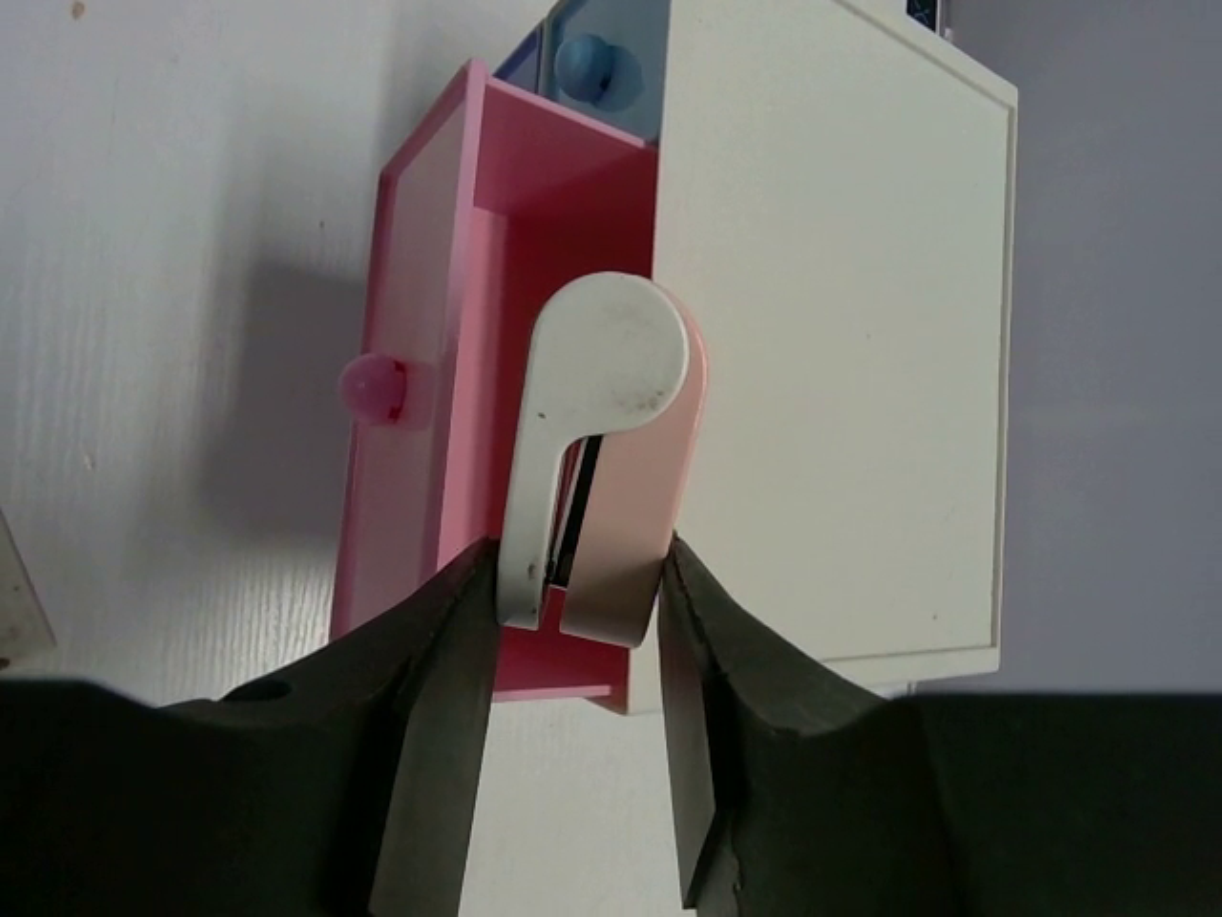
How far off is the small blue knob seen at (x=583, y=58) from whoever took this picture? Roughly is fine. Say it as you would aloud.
Two hundred twenty-seven millimetres.
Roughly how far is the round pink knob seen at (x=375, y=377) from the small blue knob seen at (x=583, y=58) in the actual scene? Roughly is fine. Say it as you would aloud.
One hundred twenty millimetres.
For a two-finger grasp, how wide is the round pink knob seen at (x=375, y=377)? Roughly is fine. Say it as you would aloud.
Seventeen millimetres.
